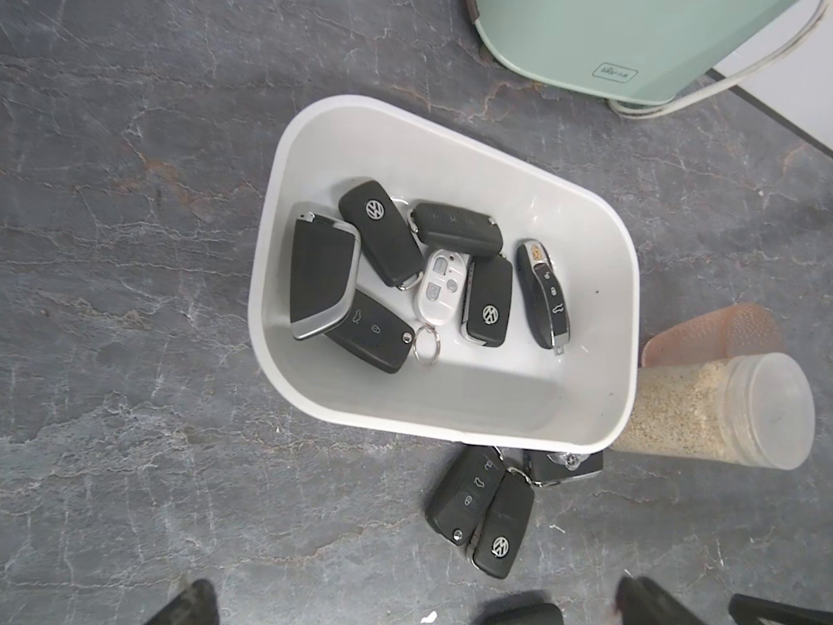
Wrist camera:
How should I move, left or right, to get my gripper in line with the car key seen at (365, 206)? left
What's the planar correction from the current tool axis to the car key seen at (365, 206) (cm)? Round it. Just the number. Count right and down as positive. (-3, -5)
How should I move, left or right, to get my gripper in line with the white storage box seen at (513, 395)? right
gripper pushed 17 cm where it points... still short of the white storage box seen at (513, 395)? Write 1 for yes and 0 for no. 1
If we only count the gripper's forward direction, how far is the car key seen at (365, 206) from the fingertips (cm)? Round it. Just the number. 22
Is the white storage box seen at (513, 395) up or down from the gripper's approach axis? down
